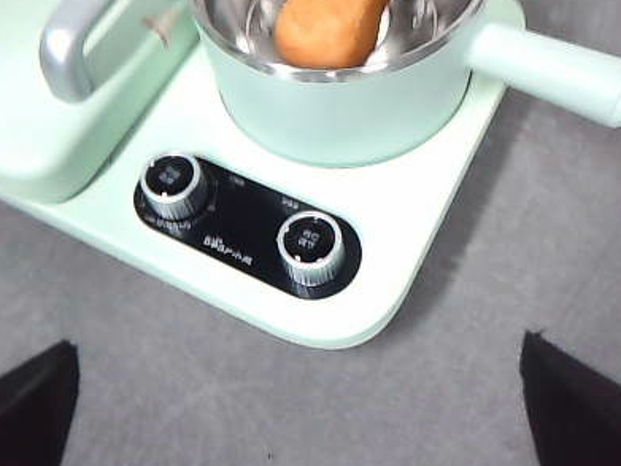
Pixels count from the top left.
From the look of it, point x=596, y=113 is 0.339 meters from the camera.
From the look of it, point x=175, y=290 is 0.434 meters from the camera.
From the look of it, point x=351, y=45 is 0.350 meters from the camera.
From the look of it, point x=486, y=283 is 0.421 meters from the camera.
From the look of it, point x=86, y=220 is 0.397 meters from the camera.
